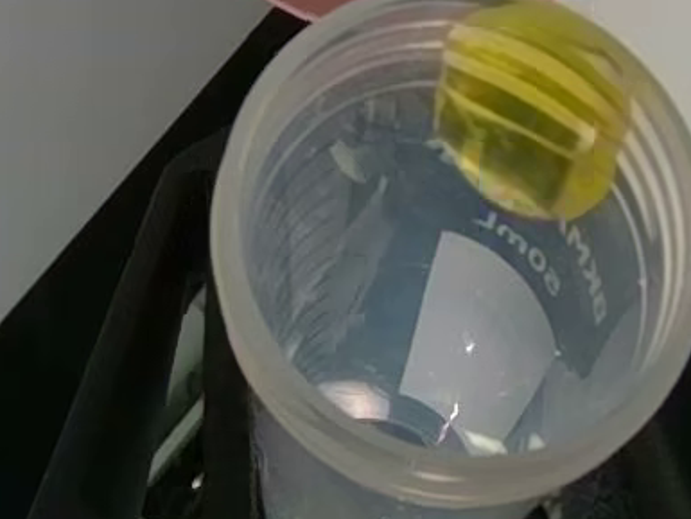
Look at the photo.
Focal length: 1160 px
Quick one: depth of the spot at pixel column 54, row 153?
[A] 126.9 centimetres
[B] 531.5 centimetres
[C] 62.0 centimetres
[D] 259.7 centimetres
C
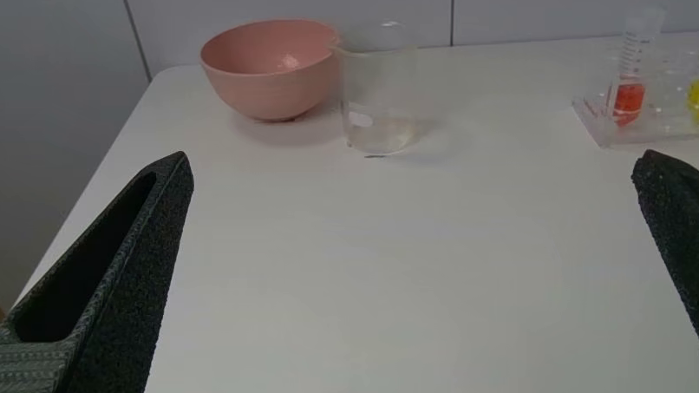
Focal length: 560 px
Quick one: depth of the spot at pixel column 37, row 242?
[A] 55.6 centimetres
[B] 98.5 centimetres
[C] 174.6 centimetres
B
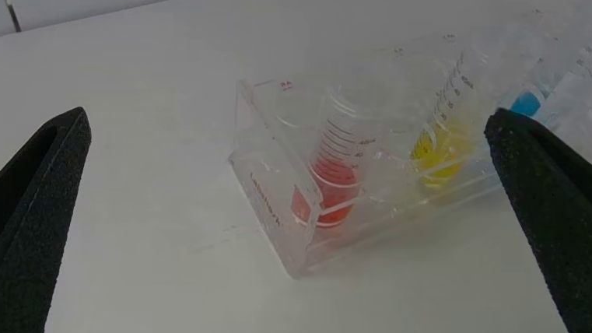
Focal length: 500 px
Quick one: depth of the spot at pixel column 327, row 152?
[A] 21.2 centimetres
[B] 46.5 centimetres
A
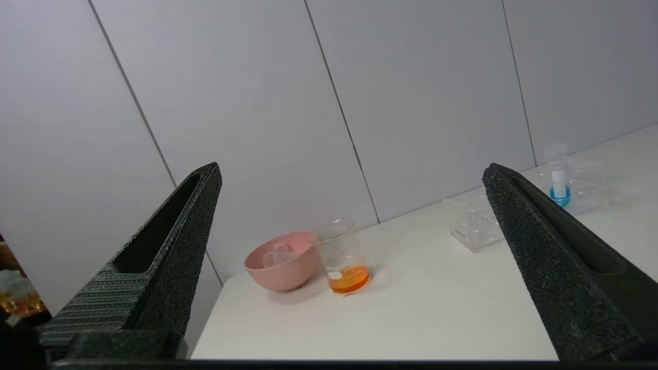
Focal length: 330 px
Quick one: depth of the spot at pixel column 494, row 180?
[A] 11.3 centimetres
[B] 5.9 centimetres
A
